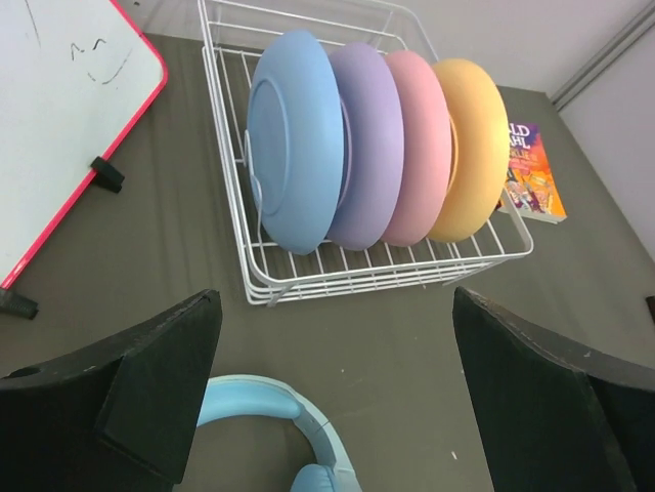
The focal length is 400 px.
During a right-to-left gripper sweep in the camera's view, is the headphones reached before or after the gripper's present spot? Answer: After.
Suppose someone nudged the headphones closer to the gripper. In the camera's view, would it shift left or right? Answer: Right.
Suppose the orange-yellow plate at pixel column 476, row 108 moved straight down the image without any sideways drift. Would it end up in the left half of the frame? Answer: No.
